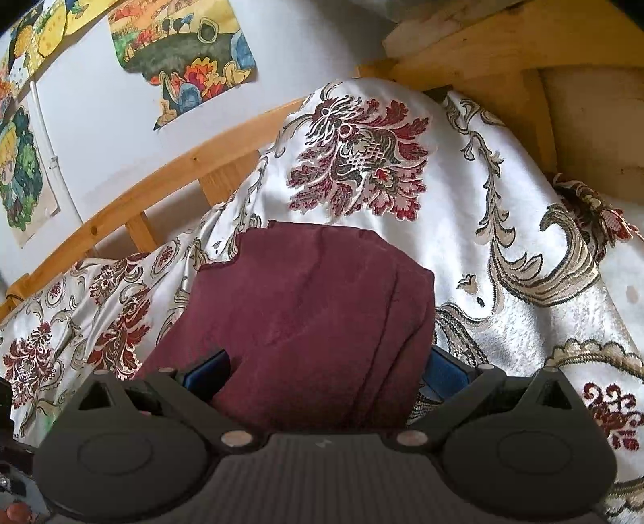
Looking at the bedspread located at (503, 242) and the spot at pixel (188, 177), what sits nearer the lens is the bedspread located at (503, 242).
From the viewpoint of this photo, the wooden rail located at (161, 189) is 0.474 metres away.
Looking at the spot at pixel (507, 490) and the spot at pixel (549, 204), the camera sits closer to the spot at pixel (507, 490).
In this image, the depth of the spot at pixel (391, 182) is roughly 0.237 metres.
